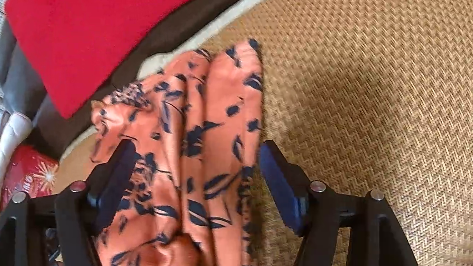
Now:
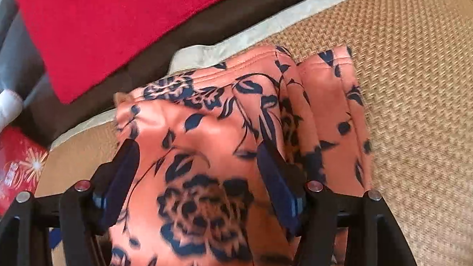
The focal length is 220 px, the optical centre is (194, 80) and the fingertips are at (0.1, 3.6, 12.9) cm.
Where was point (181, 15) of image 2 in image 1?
[143, 30]
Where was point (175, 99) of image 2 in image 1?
[130, 102]
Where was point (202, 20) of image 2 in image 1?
[160, 32]
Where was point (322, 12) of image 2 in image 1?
[252, 8]
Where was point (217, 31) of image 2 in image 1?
[174, 39]
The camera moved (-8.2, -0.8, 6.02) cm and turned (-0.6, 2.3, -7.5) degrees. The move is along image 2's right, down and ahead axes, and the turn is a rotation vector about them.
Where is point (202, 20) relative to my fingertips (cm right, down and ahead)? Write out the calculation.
Match in image 1: (160, 32)
Lens distortion: small
With the camera's turn undone = (160, 32) rotated by (0.6, -2.3, 7.5) degrees = (158, 25)
Disparity in x = 158 - 202 = -44 px
Pixels from centre = 158 - 194 = -36 px
Depth = (focal length * move right - pixels from centre * move ahead) / disparity = (220 * (-8.2) - (-36) * 6.02) / (-44) = (-1804 - (-216.72)) / (-44) = -1587.28 / (-44) = 36.1 cm
Right of the camera ~ 1.3 cm
Down from the camera ~ -10.2 cm
Offset = (right, down, depth) - fingertips = (1.3, -10.2, 36.1) - (0.1, 3.6, 12.9) = (1.2, -13.8, 23.2) cm
Between the fingers? no
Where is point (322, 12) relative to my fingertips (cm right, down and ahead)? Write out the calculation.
Match in image 1: (252, 8)
Lens distortion: too large to triangulate
Estimated depth ~ 24.1 cm
Right of the camera ~ 16.7 cm
Down from the camera ~ -8.9 cm
Offset = (right, down, depth) - fingertips = (16.7, -8.9, 24.1) - (0.1, 3.6, 12.9) = (16.6, -12.5, 11.2) cm
Between the fingers? no
